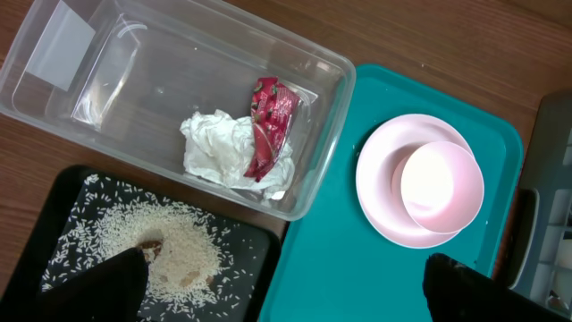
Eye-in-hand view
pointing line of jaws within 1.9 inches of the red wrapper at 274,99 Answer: Yes
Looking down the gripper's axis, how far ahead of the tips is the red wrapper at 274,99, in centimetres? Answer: 29 centimetres
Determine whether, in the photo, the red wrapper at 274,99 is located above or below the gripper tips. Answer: Above
